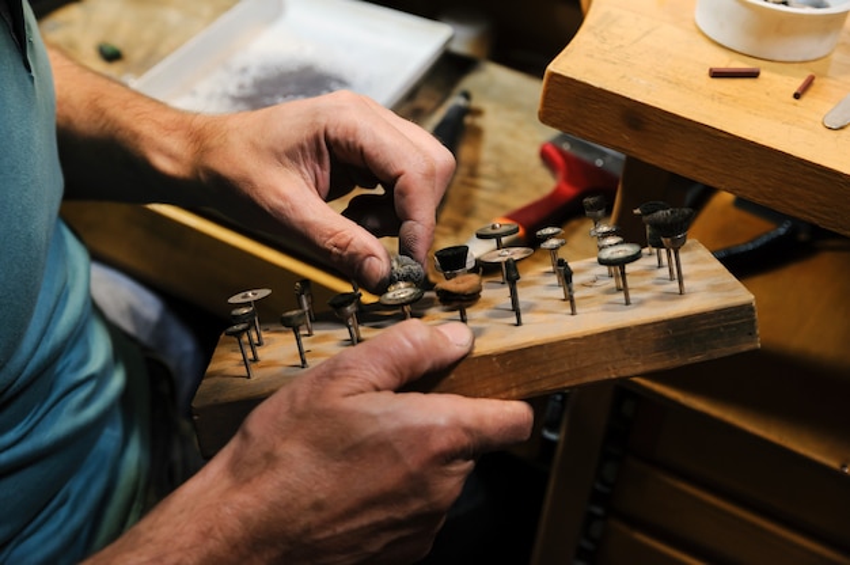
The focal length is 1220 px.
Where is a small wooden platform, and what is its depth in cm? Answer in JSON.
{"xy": [520, 347], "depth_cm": 54.3}
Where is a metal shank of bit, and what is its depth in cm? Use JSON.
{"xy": [512, 284], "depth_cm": 55.3}
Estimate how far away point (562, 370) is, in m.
0.546
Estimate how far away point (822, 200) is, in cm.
55.0
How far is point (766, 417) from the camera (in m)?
0.684
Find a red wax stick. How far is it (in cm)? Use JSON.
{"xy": [733, 72], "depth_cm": 59.3}
